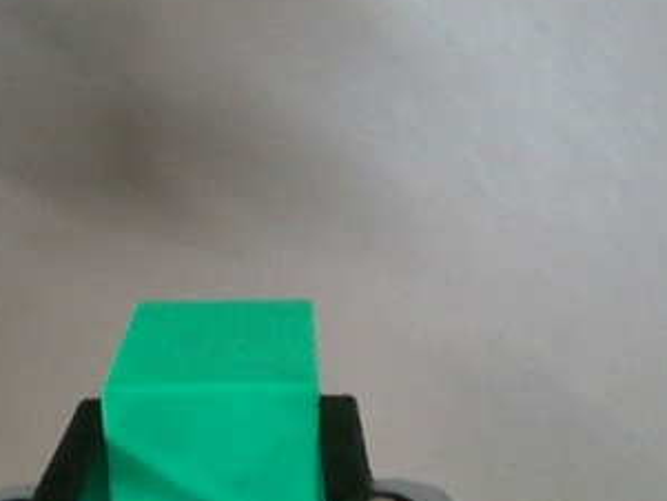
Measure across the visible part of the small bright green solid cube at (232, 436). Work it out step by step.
Physical span: about 3.3 cm
Endpoints: (106, 442), (319, 433)
Span in pixels = sqrt((319 - 106)^2 + (442 - 433)^2) = 213 px
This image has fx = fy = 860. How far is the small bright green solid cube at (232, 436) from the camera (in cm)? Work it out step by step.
Depth = focal length * physical span / span in pixels = 860 * 3.3 / 213 = 13.3 cm
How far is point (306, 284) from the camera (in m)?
0.287
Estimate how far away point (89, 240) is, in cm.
28.8
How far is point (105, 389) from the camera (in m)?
0.135
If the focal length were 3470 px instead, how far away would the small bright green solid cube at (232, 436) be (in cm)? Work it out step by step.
Depth = focal length * physical span / span in pixels = 3470 * 3.3 / 213 = 53.8 cm
